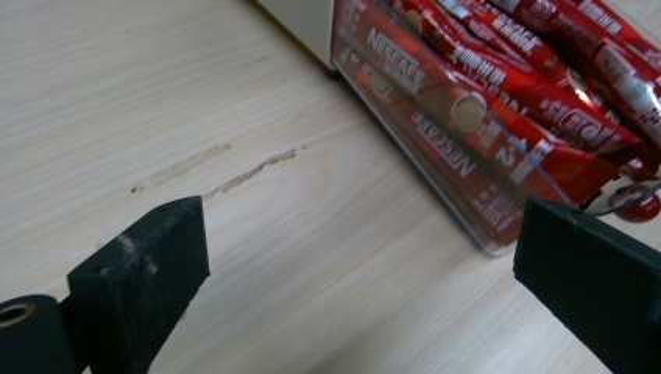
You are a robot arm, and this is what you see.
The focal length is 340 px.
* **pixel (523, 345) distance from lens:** 149 mm
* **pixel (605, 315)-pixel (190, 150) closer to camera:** Pixel (605, 315)
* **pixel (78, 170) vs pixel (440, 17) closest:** Pixel (440, 17)
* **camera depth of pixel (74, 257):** 155 mm
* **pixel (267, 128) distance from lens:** 203 mm
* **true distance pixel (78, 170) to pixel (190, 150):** 58 mm
